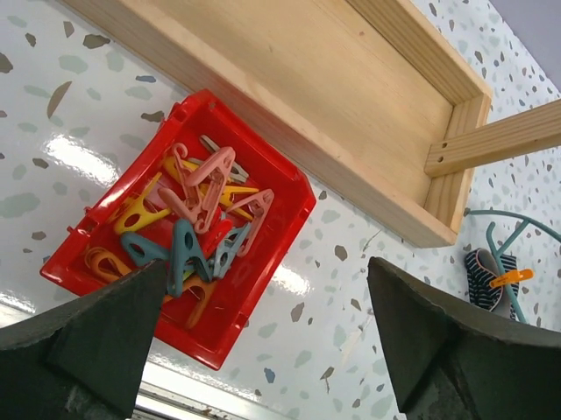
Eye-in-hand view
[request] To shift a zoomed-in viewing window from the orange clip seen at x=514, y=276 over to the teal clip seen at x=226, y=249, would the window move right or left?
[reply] left
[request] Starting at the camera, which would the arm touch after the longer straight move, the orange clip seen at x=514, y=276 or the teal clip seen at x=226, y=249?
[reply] the orange clip
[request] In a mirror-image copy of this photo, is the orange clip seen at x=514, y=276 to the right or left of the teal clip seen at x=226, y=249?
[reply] left
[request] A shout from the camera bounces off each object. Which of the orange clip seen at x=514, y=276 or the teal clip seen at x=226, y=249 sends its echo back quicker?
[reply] the teal clip
